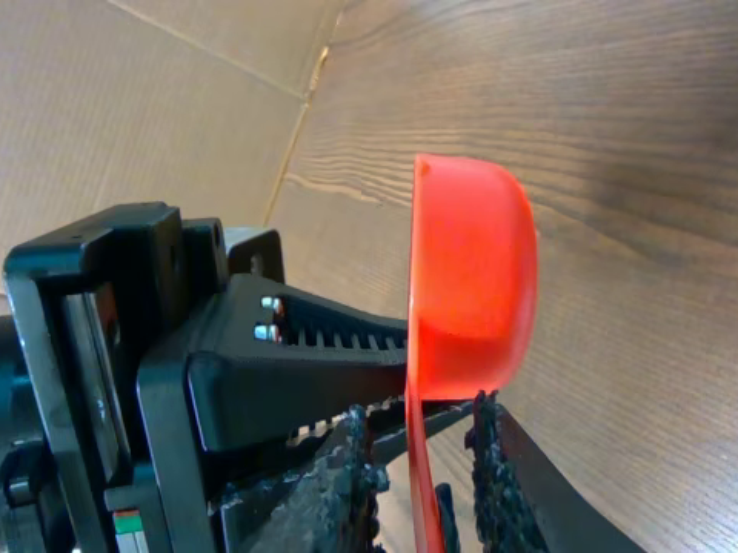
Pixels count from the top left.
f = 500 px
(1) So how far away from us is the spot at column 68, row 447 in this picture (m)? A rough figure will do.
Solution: It's roughly 0.10 m from the lens.
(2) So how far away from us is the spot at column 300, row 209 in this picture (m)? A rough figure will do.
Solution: It's roughly 0.68 m from the lens.
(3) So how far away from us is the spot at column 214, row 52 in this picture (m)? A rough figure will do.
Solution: It's roughly 0.69 m from the lens.
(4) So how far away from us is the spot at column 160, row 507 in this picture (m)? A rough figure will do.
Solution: It's roughly 0.10 m from the lens.
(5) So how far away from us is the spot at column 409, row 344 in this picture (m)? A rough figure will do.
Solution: It's roughly 0.10 m from the lens.
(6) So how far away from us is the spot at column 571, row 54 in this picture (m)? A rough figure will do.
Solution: It's roughly 0.35 m from the lens.
